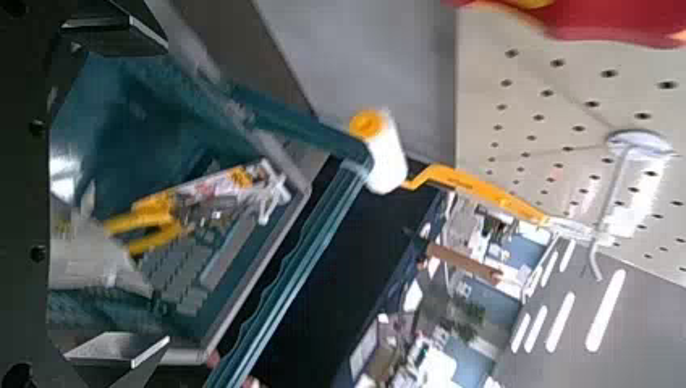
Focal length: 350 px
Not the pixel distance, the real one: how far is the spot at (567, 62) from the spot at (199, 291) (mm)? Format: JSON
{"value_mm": 371}
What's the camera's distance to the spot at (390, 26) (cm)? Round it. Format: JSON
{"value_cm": 30}
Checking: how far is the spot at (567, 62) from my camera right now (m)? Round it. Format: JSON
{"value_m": 0.22}
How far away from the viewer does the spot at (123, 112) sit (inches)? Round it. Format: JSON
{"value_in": 14}
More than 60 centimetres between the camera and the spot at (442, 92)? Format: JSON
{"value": false}
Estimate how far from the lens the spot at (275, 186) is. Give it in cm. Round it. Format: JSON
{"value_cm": 35}
